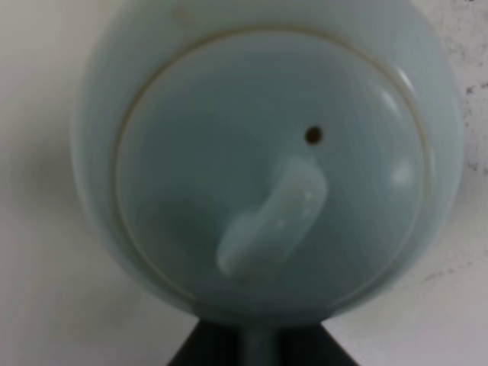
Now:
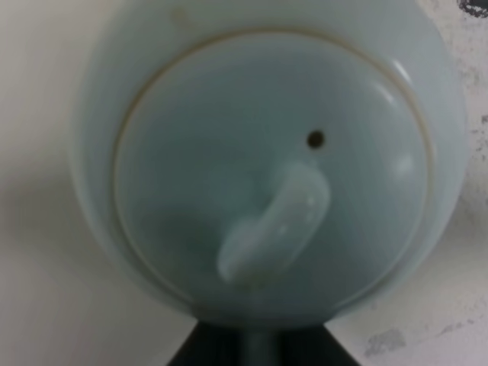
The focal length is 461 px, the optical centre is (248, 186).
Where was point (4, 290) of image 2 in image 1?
[40, 231]
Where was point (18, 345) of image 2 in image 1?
[51, 280]
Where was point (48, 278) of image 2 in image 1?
[80, 222]
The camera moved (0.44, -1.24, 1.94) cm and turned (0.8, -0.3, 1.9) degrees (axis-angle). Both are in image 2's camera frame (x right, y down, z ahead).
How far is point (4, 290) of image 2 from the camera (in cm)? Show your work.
Match in image 1: (40, 231)
Lens distortion: small
Without the rotation = (40, 231) rotated by (-0.8, 0.3, -1.9) degrees = (44, 244)
Shift in y = 244 − 290 = -46 px
Pixels from centre = 244 − 186 = 58 px
Depth = (focal length × move down − pixels from centre × move ahead) ÷ shift = (461 × (-1.24) − 58 × 1.94) ÷ (-46) = (-571.64 − 112.52) ÷ (-46) = -684.16 ÷ (-46) = 14.9 cm
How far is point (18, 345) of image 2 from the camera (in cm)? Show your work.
Match in image 1: (51, 280)
Lens distortion: small
Without the rotation = (51, 280) rotated by (-0.8, 0.3, -1.9) degrees = (57, 293)
Shift in y = 293 − 345 = -52 px
Pixels from centre = 293 − 186 = 107 px
Depth = (focal length × move down − pixels from centre × move ahead) ÷ shift = (461 × (-1.24) − 107 × 1.94) ÷ (-52) = (-571.64 − 207.58) ÷ (-52) = -779.22 ÷ (-52) = 15.0 cm
